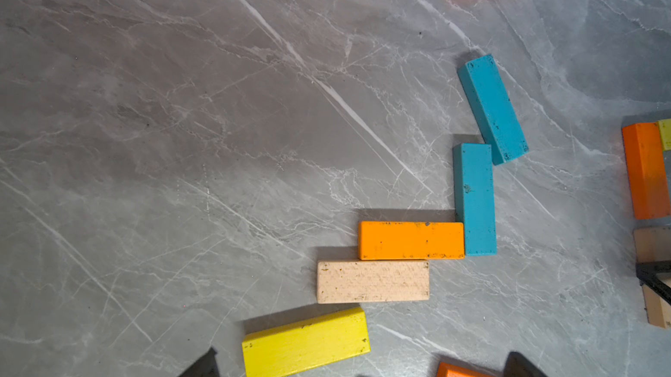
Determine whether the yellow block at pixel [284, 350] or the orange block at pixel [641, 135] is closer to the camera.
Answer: Closer: the yellow block
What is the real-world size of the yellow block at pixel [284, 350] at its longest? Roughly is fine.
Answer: I'd guess 9 cm.
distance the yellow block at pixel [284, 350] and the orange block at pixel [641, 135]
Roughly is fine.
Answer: About 37 cm apart.
